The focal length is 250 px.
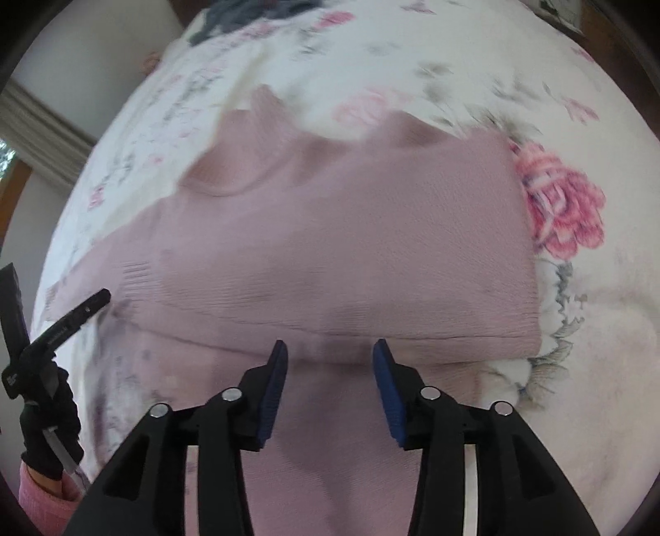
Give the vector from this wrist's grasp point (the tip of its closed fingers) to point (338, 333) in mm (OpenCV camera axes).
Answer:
(4, -4, 21)

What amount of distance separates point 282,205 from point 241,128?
0.173 m

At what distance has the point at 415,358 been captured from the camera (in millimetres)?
130

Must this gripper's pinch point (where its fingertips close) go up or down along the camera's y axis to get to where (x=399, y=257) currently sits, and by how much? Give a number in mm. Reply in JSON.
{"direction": "up", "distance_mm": 50}

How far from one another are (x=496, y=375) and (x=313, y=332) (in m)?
0.115

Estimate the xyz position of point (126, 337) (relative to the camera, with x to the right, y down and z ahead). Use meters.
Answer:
(-0.246, 0.069, 0.228)

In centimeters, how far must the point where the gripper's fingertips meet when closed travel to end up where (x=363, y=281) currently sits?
4.8

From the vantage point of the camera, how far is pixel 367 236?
6.33 inches

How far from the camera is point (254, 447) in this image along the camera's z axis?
6.4cm

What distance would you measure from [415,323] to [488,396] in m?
0.063

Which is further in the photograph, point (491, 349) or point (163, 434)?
point (491, 349)

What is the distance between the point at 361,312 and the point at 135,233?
348mm

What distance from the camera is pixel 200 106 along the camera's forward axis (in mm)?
350

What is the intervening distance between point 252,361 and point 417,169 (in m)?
0.176

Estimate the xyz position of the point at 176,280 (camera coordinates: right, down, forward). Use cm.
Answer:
(-15.7, 0.0, 22.5)

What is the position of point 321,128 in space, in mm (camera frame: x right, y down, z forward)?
(-9, -154, 223)

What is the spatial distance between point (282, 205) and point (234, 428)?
0.578ft

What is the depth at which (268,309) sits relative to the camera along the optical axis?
0.577ft

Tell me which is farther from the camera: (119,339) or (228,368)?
(119,339)

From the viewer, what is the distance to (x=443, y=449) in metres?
0.052

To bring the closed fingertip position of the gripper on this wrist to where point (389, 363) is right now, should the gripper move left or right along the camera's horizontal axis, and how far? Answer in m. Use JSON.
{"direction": "right", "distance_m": 0.023}

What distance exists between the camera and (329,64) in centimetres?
26.1

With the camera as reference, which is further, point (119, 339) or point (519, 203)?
point (119, 339)

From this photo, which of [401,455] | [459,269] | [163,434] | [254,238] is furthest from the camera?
[254,238]

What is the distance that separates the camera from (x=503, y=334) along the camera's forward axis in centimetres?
11.5

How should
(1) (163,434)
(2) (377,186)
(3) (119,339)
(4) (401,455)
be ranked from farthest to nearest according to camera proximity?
1. (3) (119,339)
2. (2) (377,186)
3. (4) (401,455)
4. (1) (163,434)

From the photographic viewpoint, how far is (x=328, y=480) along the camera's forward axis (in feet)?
0.401
